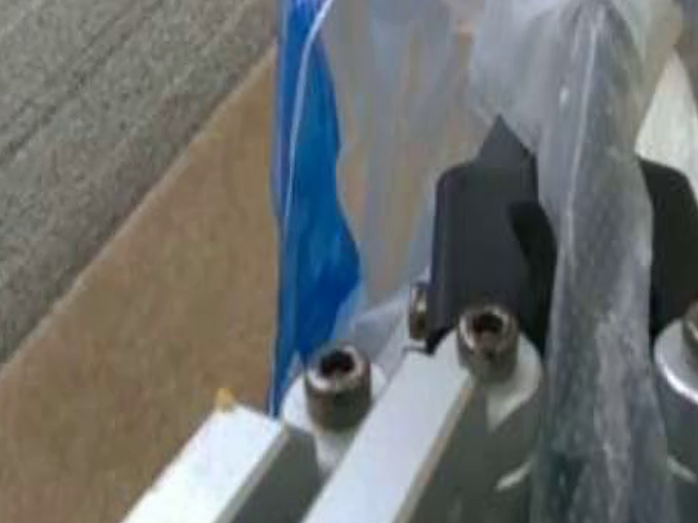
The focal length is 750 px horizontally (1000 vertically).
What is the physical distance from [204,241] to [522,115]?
0.49 metres

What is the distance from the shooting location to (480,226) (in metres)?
0.11

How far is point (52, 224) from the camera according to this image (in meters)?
0.59

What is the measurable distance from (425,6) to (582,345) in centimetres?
7.3

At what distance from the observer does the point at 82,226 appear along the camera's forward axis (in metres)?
0.59

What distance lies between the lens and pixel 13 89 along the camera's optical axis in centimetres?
63.4

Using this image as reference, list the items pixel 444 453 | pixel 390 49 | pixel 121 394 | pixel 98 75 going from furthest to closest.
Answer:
1. pixel 98 75
2. pixel 121 394
3. pixel 390 49
4. pixel 444 453

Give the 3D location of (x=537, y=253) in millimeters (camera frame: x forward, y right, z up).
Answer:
(106, 27, 1)

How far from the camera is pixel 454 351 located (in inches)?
3.69

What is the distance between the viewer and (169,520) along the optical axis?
0.08 meters

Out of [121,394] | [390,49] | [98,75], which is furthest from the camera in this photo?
[98,75]

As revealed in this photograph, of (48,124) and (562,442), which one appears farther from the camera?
(48,124)

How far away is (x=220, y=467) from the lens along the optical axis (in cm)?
8.4

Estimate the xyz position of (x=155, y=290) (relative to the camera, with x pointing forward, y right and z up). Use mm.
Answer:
(577, -138, -14)

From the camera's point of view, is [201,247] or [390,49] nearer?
[390,49]

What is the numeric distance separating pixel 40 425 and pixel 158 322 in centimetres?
8.6

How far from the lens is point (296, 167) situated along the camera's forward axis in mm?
164

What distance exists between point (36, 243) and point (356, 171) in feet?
1.58

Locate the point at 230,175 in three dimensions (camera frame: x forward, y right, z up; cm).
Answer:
(61.6, -9.2, 5.3)

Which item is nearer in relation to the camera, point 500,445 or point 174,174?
point 500,445

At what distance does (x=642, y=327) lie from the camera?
9.3 centimetres

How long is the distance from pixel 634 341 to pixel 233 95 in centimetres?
57.9

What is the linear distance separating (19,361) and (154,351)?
86mm
